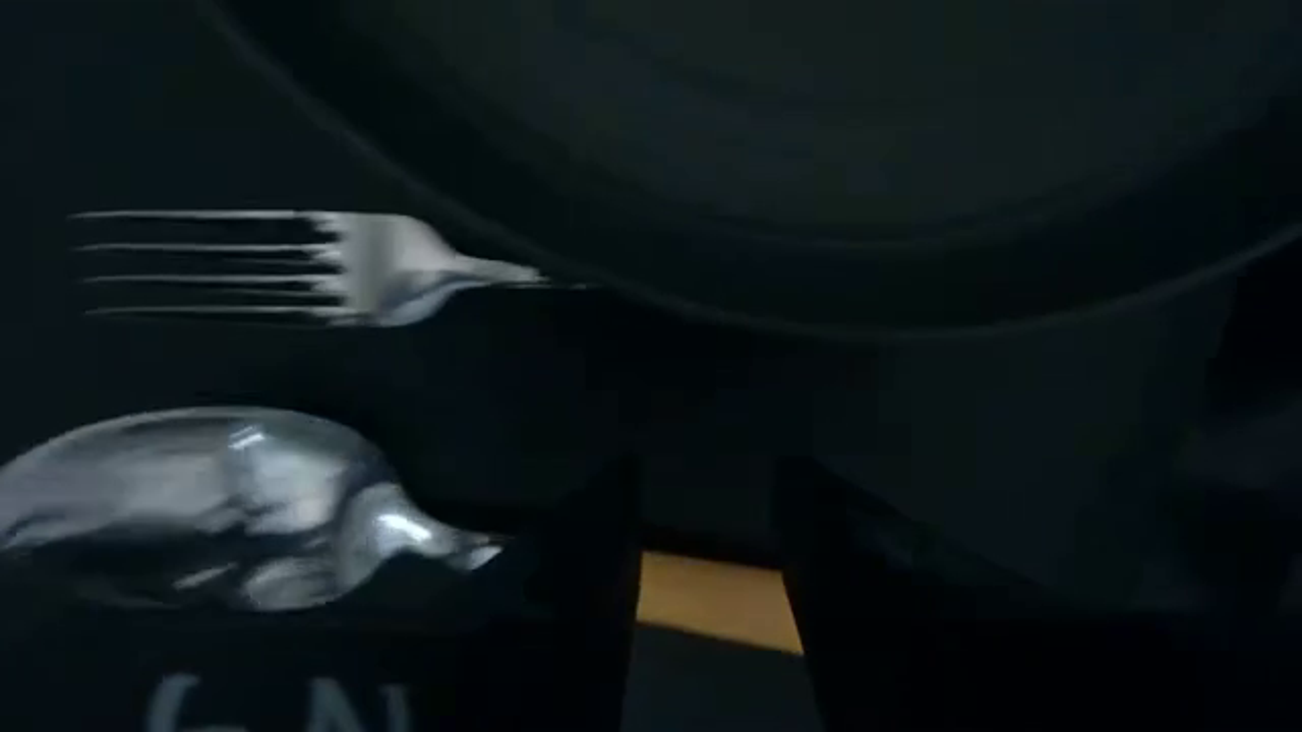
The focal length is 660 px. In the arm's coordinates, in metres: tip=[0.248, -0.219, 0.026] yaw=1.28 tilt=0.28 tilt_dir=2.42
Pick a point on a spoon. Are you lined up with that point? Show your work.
Spoon: at (226, 511)
Spot straight below the gripper: (686, 447)
Error right in the image ≈ -0.094 m
Error up in the image ≈ -0.010 m
Image right, in the arm's axes = (cos(yaw), sin(yaw)) = (cos(1.28), sin(1.28)) = (0.287, 0.958)
Image up, in the arm's axes = (-sin(yaw), cos(yaw)) = (-0.958, 0.287)
Move = error right × image right + error up × image up = -0.094 × (0.287, 0.958) + (-0.010) × (-0.958, 0.287) = (-0.017, -0.093) m
Target = tip + move = (0.248, -0.219) + (-0.017, -0.093) = (0.231, -0.312) m
Length of the move = √((-0.017)² + (-0.093)²) = 0.095 m
Lined up (within 0.02 m)? 0.095 ≥ 0.02, so no
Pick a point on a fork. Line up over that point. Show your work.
Fork: at (308, 267)
Spot straight below the gripper: (686, 447)
Error right in the image ≈ -0.074 m
Error up in the image ≈ 0.038 m
Image right, in the arm's axes = (cos(yaw), sin(yaw)) = (cos(1.28), sin(1.28)) = (0.287, 0.958)
Image up, in the arm's axes = (-sin(yaw), cos(yaw)) = (-0.958, 0.287)
Move = error right × image right + error up × image up = -0.074 × (0.287, 0.958) + 0.038 × (-0.958, 0.287) = (-0.058, -0.060) m
Target = tip + move = (0.248, -0.219) + (-0.058, -0.060) = (0.190, -0.279) m
Length of the move = √((-0.058)² + (-0.060)²) = 0.083 m
Lined up before the move (within 0.02 m)? 0.083 ≥ 0.02, so no
